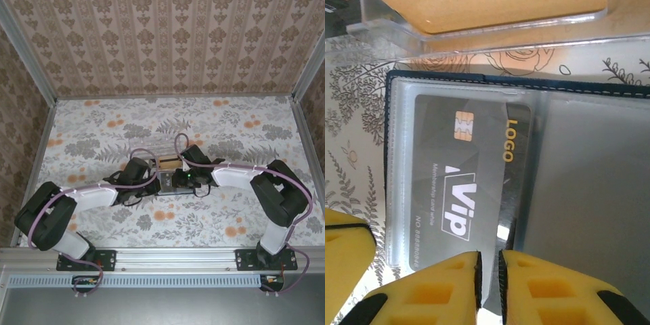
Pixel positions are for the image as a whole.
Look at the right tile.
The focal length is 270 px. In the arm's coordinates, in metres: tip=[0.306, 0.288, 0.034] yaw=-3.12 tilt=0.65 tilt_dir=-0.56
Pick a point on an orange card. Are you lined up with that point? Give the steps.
Orange card: at (499, 10)
Going straight down, the gripper lands at: (506, 250)
Offset right in the image ≈ 0.005 m (measured parallel to the ground, though from here the point appears left of the landing spot)
Offset up in the image ≈ 0.084 m
Image right, in the arm's axes = (cos(yaw), sin(yaw)) = (cos(-3.12), sin(-3.12)) = (-1.000, -0.022)
Image up, in the arm's axes = (-sin(yaw), cos(yaw)) = (0.022, -1.000)
Move = offset right * image right + offset up * image up = 0.005 * (-1.000, -0.022) + 0.084 * (0.022, -1.000) = (-0.003, -0.084) m
Target = tip + move = (0.306, 0.288) + (-0.003, -0.084) = (0.303, 0.204) m
Length of the move = sqrt((-0.003)^2 + (-0.084)^2) = 0.084 m
Lined up (within 0.02 m)? 0.084 >= 0.02, so no
